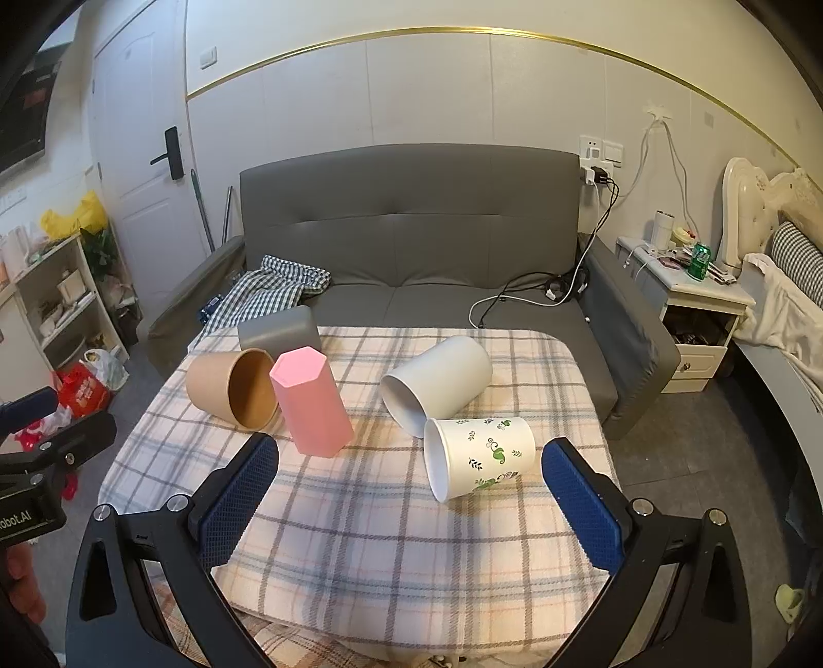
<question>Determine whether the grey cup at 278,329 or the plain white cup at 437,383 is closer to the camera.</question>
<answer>the plain white cup</answer>
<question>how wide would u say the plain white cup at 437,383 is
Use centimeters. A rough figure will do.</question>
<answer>7 centimeters</answer>
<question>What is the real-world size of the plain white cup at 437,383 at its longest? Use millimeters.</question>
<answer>118 millimeters</answer>
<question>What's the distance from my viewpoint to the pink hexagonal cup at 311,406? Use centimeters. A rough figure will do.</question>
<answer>25 centimeters</answer>
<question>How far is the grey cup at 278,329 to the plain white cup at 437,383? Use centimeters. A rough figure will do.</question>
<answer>21 centimeters</answer>
